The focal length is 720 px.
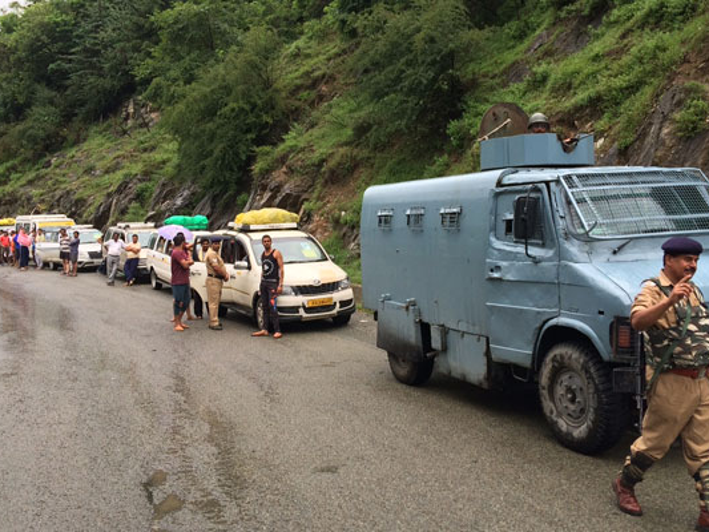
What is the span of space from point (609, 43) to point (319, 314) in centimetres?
977

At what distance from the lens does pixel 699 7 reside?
49.0 feet

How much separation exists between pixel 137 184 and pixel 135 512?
39.5 metres

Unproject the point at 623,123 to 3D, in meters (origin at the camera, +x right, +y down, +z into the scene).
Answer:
(5.13, -2.73, 13.64)

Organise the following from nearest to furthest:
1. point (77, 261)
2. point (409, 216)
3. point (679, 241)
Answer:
point (679, 241) < point (409, 216) < point (77, 261)

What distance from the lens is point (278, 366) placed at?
981cm

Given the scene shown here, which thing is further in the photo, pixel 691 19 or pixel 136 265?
pixel 136 265

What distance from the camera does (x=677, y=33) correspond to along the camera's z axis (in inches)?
574

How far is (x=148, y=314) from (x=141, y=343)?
393 centimetres

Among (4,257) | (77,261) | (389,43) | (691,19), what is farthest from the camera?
(4,257)

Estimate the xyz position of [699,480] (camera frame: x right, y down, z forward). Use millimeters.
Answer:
(2045, 1275, 4235)

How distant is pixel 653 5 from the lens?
15974 mm

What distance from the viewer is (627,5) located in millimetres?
17351

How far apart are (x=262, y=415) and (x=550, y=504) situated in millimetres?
3316

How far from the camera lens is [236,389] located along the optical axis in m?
8.44

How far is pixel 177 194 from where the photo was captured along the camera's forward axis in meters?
36.4

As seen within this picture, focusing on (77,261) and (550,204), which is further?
(77,261)

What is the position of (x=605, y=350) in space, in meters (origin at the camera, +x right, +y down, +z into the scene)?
(1.90, 0.64, 5.40)

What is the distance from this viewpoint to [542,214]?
6292mm

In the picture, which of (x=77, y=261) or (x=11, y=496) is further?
(x=77, y=261)

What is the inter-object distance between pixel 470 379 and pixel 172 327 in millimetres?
7911

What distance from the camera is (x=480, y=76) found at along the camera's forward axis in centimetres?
2017

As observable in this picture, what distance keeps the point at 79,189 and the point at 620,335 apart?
158 ft
